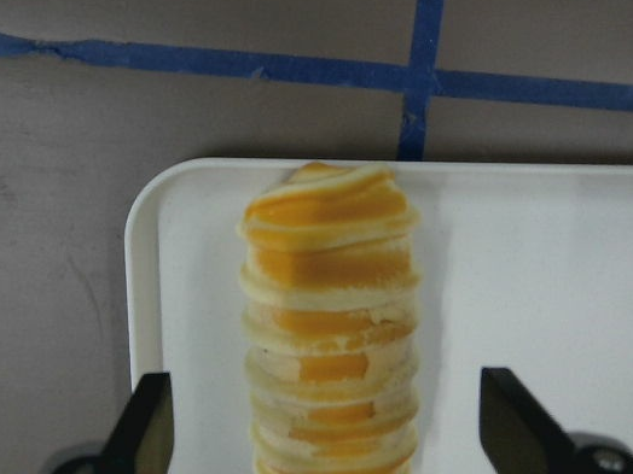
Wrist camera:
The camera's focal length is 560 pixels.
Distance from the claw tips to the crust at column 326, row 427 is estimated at 5 cm.
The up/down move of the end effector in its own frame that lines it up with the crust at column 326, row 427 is 3 cm down.
